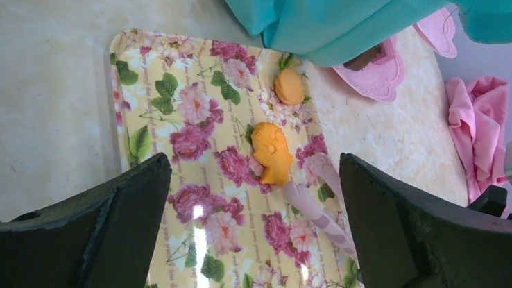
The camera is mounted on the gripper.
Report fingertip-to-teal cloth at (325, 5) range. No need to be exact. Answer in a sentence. The teal cloth sits 14 cm from the gripper's fingertips.
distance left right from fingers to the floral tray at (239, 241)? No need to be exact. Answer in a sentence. With respect to the gripper tips, the lateral displacement of the floral tray at (239, 241) is 1 cm left.
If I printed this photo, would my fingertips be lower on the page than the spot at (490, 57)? Yes.
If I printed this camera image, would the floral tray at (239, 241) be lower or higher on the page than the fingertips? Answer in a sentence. The floral tray at (239, 241) is lower in the camera image.
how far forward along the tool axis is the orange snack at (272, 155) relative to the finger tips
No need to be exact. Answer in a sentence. Along the gripper's pointing direction, the orange snack at (272, 155) lies ahead of the fingertips by 7 cm.
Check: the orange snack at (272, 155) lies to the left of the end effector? No.
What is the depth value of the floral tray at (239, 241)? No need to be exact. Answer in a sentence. The picture puts the floral tray at (239, 241) at a depth of 24 cm.
